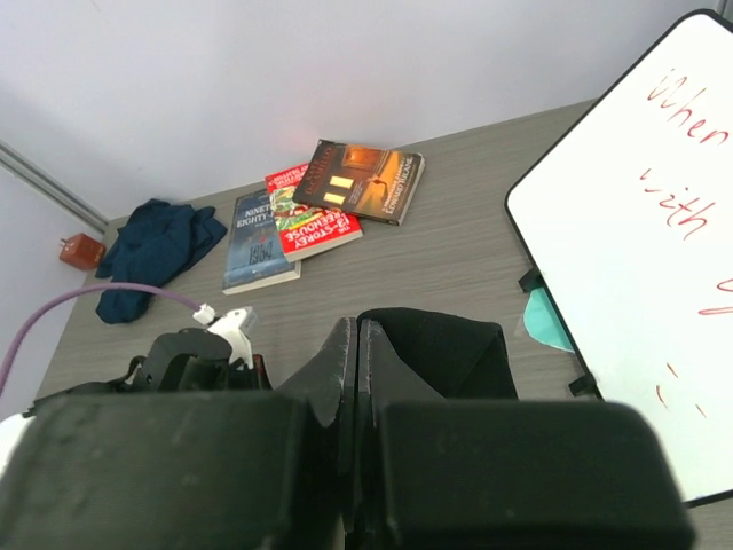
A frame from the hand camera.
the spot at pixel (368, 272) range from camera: 0.691 m.
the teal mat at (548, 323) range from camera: 0.551 m.
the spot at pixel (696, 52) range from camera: 0.448 m.
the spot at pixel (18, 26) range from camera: 0.648 m.
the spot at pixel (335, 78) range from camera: 0.696 m.
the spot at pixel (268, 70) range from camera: 0.689 m.
